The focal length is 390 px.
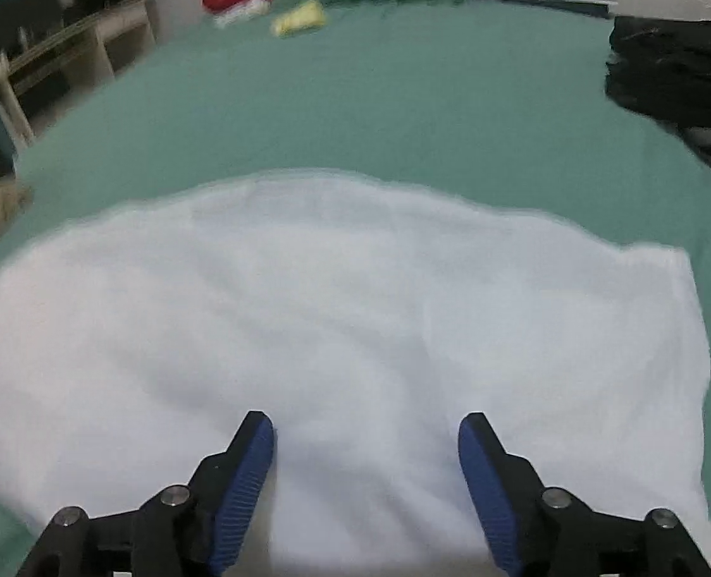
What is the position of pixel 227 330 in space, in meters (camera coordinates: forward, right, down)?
(0.177, -0.061, 0.019)

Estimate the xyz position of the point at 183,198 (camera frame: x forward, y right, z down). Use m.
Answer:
(0.265, -0.127, -0.069)

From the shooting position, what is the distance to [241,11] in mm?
1033

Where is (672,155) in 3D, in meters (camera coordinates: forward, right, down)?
(0.248, 0.280, -0.128)

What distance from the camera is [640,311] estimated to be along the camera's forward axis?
15.1 centimetres

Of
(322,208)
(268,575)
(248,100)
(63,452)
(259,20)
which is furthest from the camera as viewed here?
(259,20)

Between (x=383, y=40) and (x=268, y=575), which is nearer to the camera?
(x=268, y=575)

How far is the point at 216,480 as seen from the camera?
0.08 metres

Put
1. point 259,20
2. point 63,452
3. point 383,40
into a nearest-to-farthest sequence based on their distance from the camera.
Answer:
1. point 63,452
2. point 383,40
3. point 259,20

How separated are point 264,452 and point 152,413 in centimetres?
7.3

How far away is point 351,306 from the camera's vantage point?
17.7cm

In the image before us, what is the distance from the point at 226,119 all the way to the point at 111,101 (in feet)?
1.58

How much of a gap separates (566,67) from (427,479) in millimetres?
524

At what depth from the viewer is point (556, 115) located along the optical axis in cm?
29.9

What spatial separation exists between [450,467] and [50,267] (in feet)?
1.06

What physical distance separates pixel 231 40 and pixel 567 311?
0.91 meters

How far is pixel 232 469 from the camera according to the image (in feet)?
0.29

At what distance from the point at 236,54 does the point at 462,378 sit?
723mm

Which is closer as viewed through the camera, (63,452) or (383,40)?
(63,452)

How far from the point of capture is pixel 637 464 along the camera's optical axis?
0.11m

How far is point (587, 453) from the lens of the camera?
115 millimetres

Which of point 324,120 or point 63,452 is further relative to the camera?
point 324,120

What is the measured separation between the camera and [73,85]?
1413mm
